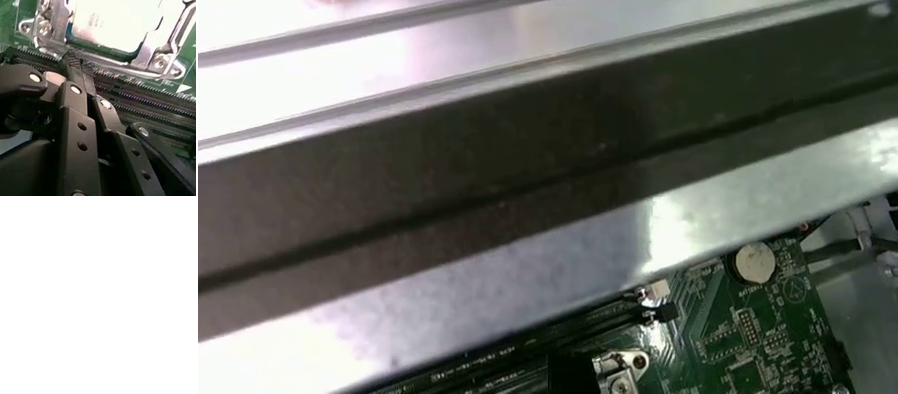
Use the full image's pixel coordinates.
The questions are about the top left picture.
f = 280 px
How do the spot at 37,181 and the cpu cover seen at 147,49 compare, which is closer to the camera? The spot at 37,181.
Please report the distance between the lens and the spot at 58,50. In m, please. Approximately 0.165 m.
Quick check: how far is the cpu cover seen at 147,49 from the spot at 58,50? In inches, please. Approximately 2.0 in.
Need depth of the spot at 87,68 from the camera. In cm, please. Approximately 15.3 cm.
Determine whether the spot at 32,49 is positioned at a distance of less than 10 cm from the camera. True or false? False.
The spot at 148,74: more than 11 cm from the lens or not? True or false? True.
